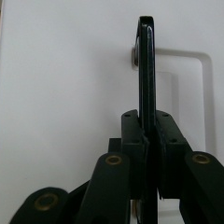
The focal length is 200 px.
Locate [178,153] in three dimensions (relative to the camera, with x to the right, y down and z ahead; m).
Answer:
(0.025, 0.016, 0.075)

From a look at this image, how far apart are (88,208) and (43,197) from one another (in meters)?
0.02

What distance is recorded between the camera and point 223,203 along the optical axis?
5.0 centimetres

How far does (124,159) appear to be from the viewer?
7.2 cm

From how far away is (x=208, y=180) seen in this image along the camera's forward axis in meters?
0.06

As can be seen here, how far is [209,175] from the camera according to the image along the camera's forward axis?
0.200ft

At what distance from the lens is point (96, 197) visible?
56 millimetres

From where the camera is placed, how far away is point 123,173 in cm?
6.5

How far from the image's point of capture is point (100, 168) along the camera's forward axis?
0.07m

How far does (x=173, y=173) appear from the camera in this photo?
0.07m

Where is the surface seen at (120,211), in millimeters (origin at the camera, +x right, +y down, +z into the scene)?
(2, 25, 51)

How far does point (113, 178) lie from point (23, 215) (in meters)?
0.03
